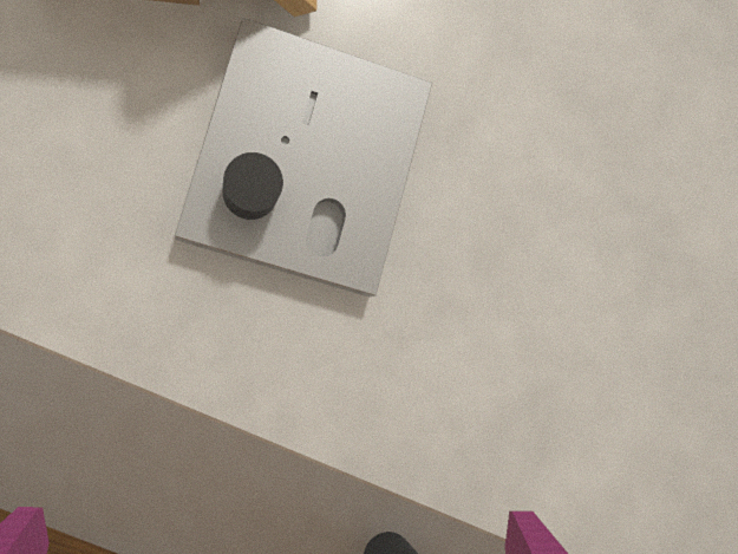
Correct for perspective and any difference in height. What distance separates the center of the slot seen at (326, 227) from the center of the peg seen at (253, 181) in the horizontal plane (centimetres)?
approx. 4.6 centimetres

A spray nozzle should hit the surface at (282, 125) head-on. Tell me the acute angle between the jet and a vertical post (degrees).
approx. 0°

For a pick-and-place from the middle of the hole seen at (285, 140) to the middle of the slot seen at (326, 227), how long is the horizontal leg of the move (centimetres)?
approx. 5.4 centimetres

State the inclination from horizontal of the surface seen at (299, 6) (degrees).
approx. 90°

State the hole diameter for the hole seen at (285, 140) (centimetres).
approx. 0.5 centimetres

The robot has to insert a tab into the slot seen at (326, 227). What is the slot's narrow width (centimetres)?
approx. 1.9 centimetres

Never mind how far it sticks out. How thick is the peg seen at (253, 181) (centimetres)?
approx. 3.1 centimetres

